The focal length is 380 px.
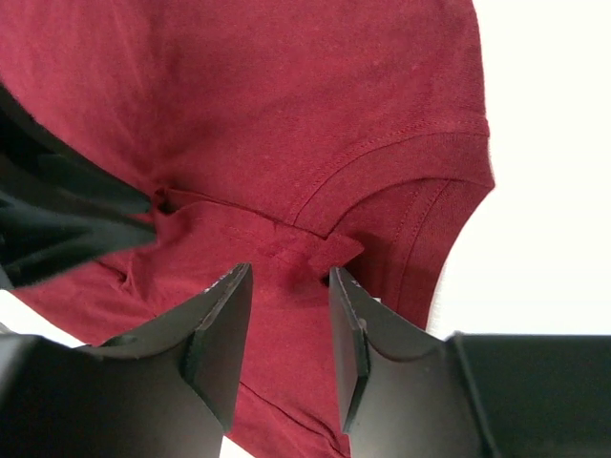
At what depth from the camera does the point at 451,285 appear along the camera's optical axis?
0.574ft

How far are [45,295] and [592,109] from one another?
0.50 meters

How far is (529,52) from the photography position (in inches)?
5.26

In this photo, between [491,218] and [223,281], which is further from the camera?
[491,218]

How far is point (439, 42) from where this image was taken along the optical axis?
14.6cm

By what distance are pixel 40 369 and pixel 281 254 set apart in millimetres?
177

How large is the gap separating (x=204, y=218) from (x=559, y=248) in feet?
0.64

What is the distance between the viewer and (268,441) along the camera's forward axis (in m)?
0.28

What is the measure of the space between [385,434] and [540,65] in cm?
13.7

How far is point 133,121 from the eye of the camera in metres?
0.26

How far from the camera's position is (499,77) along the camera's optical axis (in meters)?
0.14

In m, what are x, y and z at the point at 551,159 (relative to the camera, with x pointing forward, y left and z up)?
(0.140, -0.093, 0.028)

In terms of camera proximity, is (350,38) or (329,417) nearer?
(350,38)

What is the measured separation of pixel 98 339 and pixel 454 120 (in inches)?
15.16

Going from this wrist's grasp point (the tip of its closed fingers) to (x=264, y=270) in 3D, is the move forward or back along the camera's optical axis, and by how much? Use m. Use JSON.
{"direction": "forward", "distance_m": 0.070}

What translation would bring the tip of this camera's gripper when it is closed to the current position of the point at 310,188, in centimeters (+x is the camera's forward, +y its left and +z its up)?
(4.8, -0.9, 4.1)

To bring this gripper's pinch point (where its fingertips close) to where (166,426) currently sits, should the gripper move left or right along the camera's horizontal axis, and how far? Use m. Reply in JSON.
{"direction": "left", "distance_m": 0.019}

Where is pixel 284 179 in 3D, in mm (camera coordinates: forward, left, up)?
(206, 12, 30)

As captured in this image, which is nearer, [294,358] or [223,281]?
[223,281]

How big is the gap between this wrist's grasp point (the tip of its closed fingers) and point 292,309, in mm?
82

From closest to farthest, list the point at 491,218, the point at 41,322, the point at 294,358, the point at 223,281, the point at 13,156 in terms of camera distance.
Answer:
1. the point at 223,281
2. the point at 491,218
3. the point at 13,156
4. the point at 294,358
5. the point at 41,322

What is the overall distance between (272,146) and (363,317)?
13.4cm

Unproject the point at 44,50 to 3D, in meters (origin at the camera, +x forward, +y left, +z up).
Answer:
(0.290, 0.205, 0.145)

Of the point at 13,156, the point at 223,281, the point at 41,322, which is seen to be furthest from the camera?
the point at 41,322

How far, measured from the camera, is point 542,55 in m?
0.13

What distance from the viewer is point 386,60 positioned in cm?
15.9

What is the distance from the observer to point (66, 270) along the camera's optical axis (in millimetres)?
234
